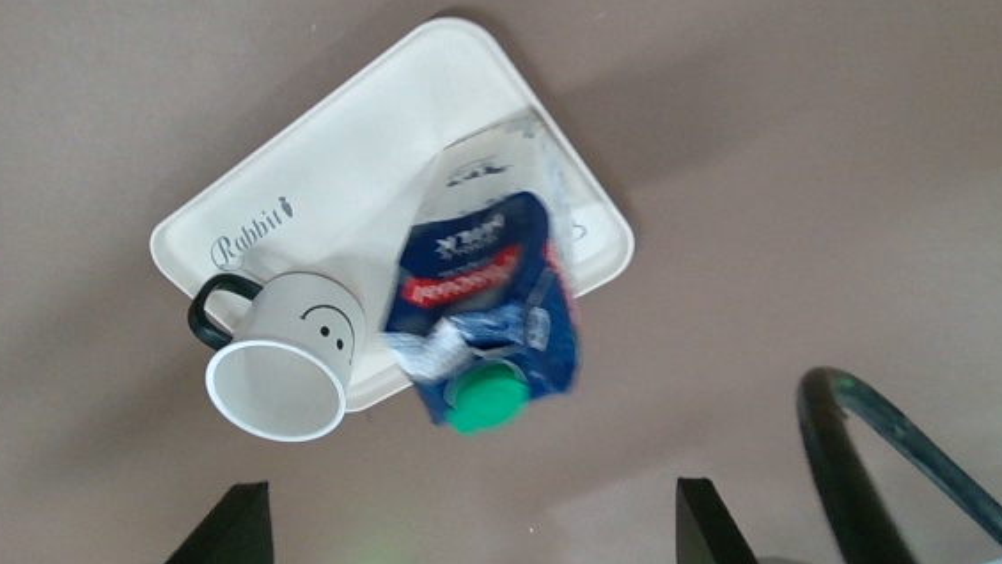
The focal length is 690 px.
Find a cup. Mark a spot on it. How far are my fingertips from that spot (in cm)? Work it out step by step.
Where the fingertips would meet: at (473, 490), depth ~ 16.4 cm
Cup: at (279, 371), depth ~ 51.7 cm
Ahead = object depth - fingertip depth = 51.7 - 16.4 = 35.3 cm
Right of the fingertips ~ -17.0 cm
Down from the fingertips ~ 3.9 cm
Straight-line distance = sqrt(ahead**2 + right**2 + down**2) = sqrt(35.3**2 + (-17.0)**2 + 3.9**2) = 39.4 cm
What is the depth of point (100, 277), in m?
0.546
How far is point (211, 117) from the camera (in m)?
0.463
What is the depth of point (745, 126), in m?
0.449
